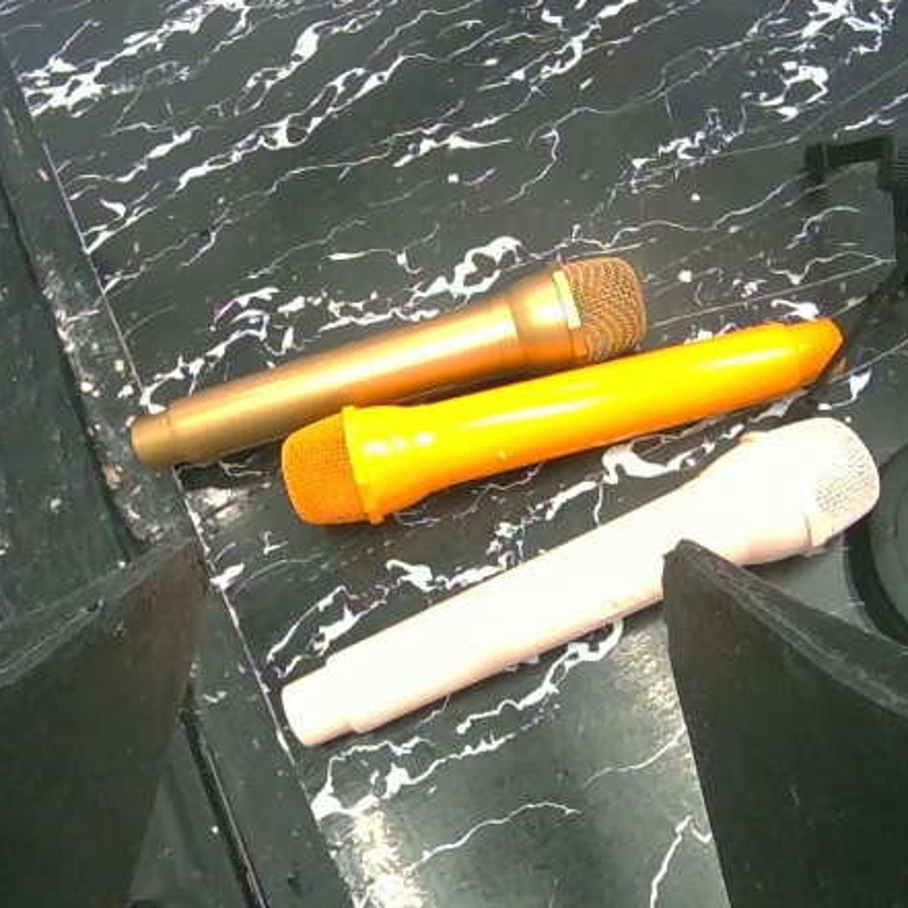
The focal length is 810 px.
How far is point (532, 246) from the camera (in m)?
0.41
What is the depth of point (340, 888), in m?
0.29
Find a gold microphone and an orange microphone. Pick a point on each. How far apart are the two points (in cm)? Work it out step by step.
Gold microphone: pixel (571, 313), depth ≈ 33.3 cm
Orange microphone: pixel (357, 466), depth ≈ 31.5 cm
Difference across the image ≈ 10.7 cm
Depth difference = 33.3 - 31.5 = 1.8 cm
Straight-line distance = √(difference across the image² + depth difference²) = √(10.7² + 1.8²) = 10.9 cm
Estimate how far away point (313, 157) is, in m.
0.46
